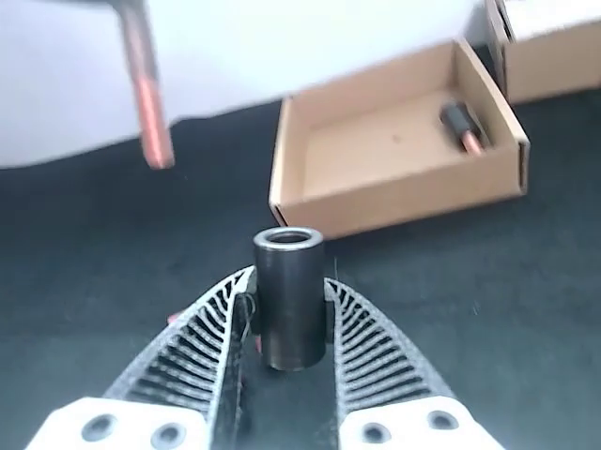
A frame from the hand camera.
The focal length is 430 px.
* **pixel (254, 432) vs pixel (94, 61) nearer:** pixel (254, 432)
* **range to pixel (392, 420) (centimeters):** 7.7
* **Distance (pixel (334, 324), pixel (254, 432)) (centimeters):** 14.0
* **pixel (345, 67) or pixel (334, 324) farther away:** pixel (345, 67)
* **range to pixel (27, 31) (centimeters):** 49.3
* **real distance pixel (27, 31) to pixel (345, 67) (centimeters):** 36.9
